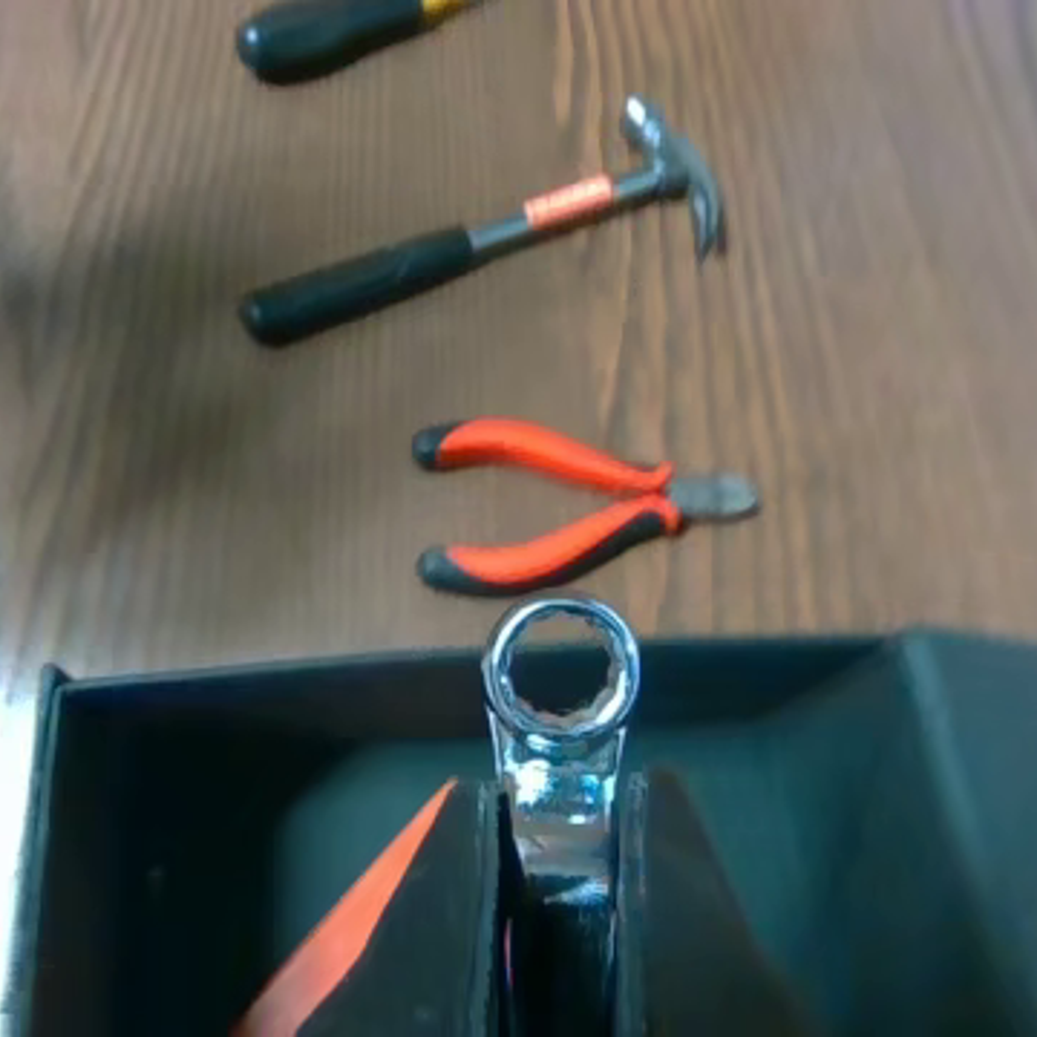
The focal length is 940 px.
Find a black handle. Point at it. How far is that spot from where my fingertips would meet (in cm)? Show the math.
Where the fingertips would meet: at (493, 857), depth ≈ 9.5 cm
Black handle: at (326, 298), depth ≈ 30.4 cm
Forward = object depth - fingertip depth = 30.4 - 9.5 = 20.9 cm
Right of the fingertips ≈ -5.5 cm
Down from the fingertips ≈ -10.5 cm
Distance = √(forward² + right² + down²) = √(20.9² + (-5.5)² + (-10.5)²) = 24.0 cm
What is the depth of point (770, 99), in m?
0.386
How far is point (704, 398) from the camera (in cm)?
32.1
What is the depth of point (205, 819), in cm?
24.2
